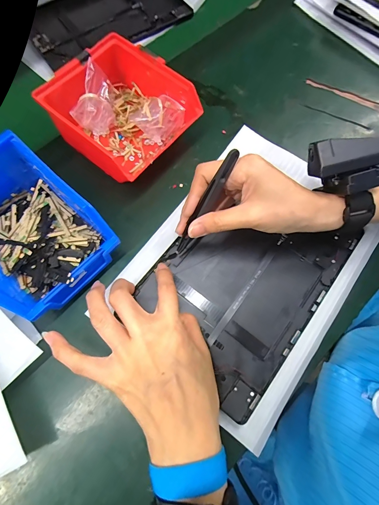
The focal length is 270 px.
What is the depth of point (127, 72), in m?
0.272
